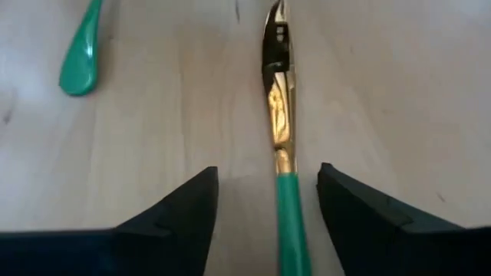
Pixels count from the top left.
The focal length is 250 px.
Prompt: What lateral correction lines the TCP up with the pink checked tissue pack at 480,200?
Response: The camera can't see the pink checked tissue pack from here.

